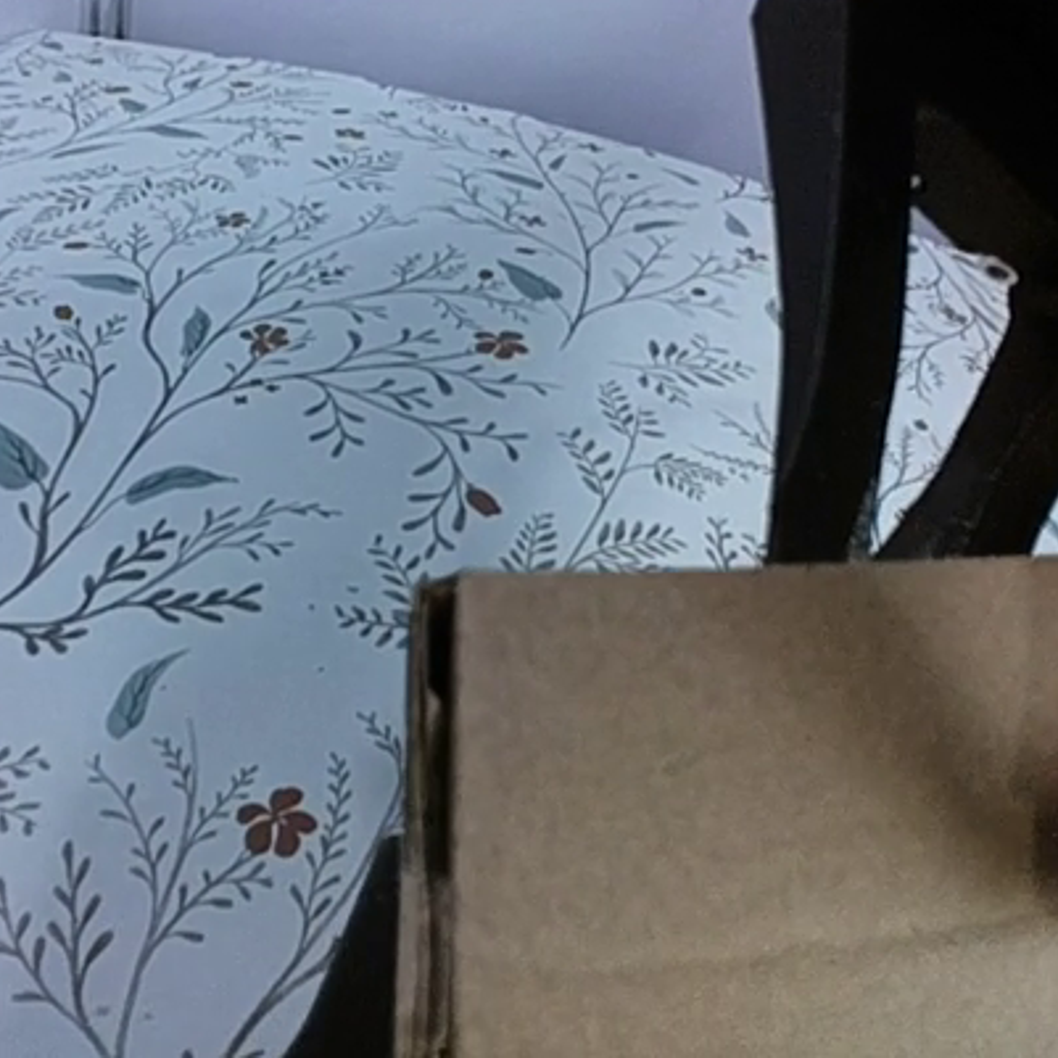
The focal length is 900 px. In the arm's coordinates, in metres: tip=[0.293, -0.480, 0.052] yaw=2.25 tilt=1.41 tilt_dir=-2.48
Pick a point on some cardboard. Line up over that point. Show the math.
Cardboard: pixel (729, 813)
Spot straight below the gripper: (446, 877)
Error right in the picture ≈ 0.011 m
Error up in the picture ≈ -0.020 m, after correcting for the viewing angle (in raw pixels, the point is above the landing spot)
Picture right, in the arm's axes = (cos(yaw), sin(yaw)) = (cos(2.25), sin(2.25)) = (-0.628, 0.778)
Picture up, in the arm's axes = (-sin(yaw), cos(yaw)) = (-0.778, -0.628)
Move = error right × picture right + error up × picture up = 0.011 × (-0.628, 0.778) + (-0.020) × (-0.778, -0.628) = (0.009, 0.021) m
Target = tip + move = (0.293, -0.480) + (0.009, 0.021) = (0.302, -0.459) m
Distance to move = √(0.009² + 0.021²) = 0.023 m
Lined up already (within 0.02 m)? 0.023 ≥ 0.02, so no
